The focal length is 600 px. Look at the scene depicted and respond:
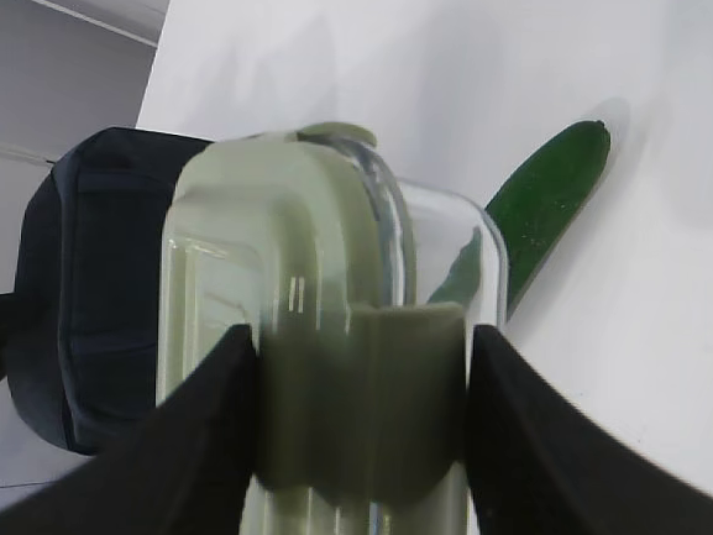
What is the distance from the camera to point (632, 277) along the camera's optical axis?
31.8cm

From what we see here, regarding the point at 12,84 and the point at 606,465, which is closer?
the point at 606,465

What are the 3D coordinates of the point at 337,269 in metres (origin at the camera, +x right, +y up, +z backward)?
(-0.003, 0.000, -0.098)

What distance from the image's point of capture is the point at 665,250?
1.007 ft

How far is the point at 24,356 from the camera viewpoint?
43.6cm

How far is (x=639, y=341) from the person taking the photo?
0.311 metres

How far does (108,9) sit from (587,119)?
1112 millimetres

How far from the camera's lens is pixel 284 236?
10.5 centimetres

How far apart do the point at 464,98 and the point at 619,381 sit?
0.215 meters

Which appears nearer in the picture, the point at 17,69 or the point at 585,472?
the point at 585,472

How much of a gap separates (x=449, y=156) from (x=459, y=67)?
2.62 inches

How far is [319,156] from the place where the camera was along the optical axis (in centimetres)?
10.8

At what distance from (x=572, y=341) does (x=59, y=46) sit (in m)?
1.236

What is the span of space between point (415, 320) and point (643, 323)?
0.832 feet

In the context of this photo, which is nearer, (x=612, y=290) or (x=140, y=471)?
(x=140, y=471)

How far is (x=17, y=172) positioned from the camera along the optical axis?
123.5 cm

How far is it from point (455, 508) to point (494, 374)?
0.025 meters

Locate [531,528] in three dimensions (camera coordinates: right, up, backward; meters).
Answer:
(0.022, -0.033, -0.080)

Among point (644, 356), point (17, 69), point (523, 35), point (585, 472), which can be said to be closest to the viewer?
point (585, 472)

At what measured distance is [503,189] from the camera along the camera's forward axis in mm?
339

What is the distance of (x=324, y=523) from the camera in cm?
10.1

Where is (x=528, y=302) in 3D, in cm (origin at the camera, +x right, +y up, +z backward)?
(10.2, -2.0, -36.1)

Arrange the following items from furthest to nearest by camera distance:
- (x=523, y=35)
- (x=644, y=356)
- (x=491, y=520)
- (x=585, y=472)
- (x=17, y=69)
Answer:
(x=17, y=69) > (x=523, y=35) > (x=644, y=356) > (x=491, y=520) > (x=585, y=472)
